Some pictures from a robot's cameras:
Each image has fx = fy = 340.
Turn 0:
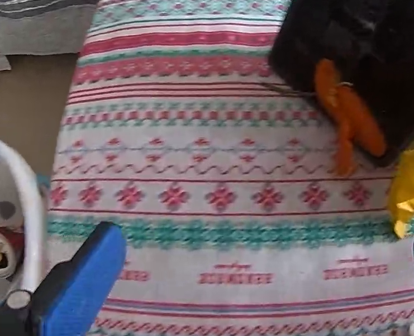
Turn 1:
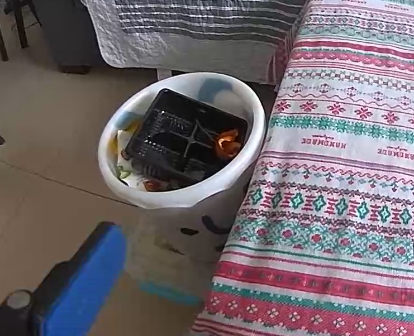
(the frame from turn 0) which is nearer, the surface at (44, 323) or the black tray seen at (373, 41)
The surface at (44, 323), I think.
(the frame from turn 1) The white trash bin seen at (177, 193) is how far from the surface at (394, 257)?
About 18.7 cm.
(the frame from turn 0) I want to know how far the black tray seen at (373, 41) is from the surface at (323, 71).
Somewhere around 3.9 cm.
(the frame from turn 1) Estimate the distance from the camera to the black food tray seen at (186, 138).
37.9 cm.
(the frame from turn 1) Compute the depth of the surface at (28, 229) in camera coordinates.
69.7 cm or so.
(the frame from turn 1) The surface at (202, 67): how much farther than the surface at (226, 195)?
That's about 47.5 cm.
